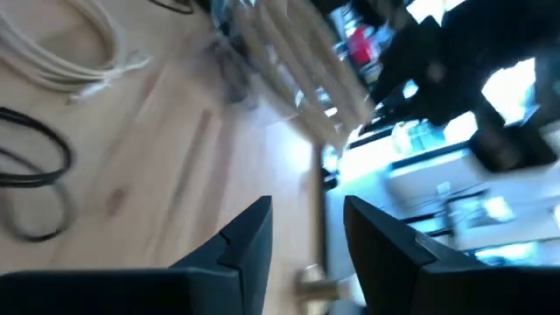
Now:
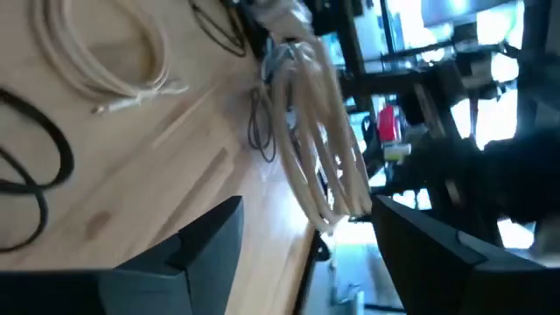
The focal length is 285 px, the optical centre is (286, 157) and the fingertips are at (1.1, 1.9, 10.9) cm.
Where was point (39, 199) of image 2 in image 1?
[56, 186]
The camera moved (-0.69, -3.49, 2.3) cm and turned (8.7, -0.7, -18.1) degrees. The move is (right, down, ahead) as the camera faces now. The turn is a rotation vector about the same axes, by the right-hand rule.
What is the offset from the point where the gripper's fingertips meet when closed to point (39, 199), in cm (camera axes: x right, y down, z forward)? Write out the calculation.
Same point in image 1: (56, 186)
Lens distortion: small
Corrected for the turn = (56, 186) rotated by (-8.7, 0.7, 18.1) degrees = (56, 156)
Parallax in y = 156 - 199 = -43 px
Pixels from centre = 156 - 157 = -1 px
Depth = (focal length × move down - pixels from centre × move ahead) / parallax = (285 × (-3.49) - (-1) × 2.3) / (-43) = (-994.65 - (-2.3)) / (-43) = -992.35 / (-43) = 23.1 cm
Right of the camera ≈ -20.3 cm
Down from the camera ≈ 3.5 cm
Offset = (right, down, depth) - fingertips = (-20.3, 3.5, 23.1) - (1.1, 1.9, 10.9) = (-21.4, 1.6, 12.2) cm
Between the fingers? no
